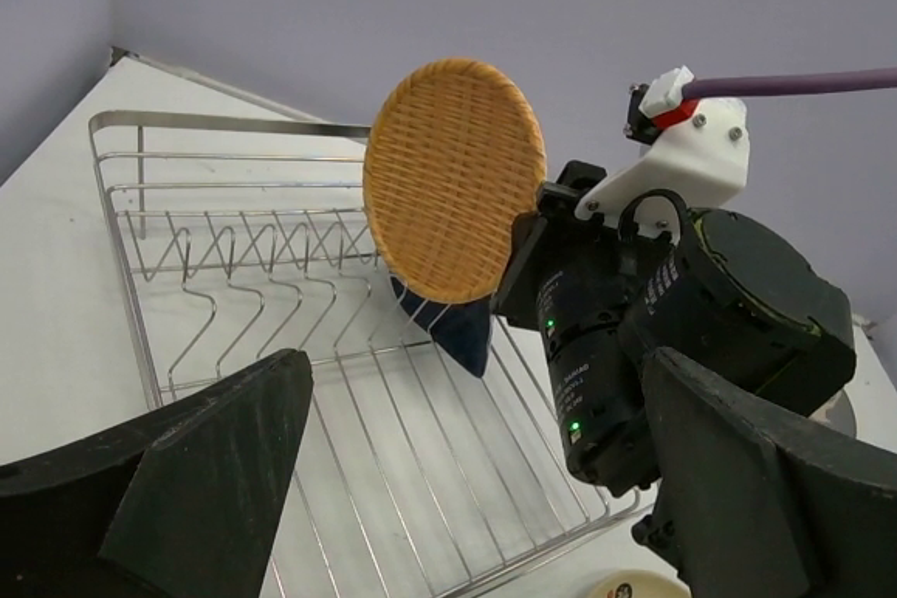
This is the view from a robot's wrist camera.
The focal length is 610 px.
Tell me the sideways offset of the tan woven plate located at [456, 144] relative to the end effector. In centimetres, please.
Left: 2.5 centimetres
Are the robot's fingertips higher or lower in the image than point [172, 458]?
Higher
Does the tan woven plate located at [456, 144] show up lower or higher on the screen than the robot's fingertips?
Higher
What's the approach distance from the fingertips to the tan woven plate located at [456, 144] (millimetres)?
280 millimetres
